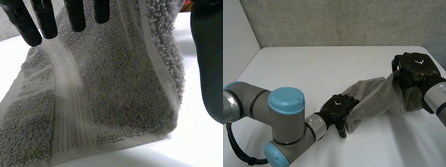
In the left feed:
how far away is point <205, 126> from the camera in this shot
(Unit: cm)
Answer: 22.8
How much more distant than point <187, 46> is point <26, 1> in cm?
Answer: 25.7
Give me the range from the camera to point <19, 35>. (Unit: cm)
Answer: 71.4
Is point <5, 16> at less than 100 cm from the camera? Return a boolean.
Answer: true
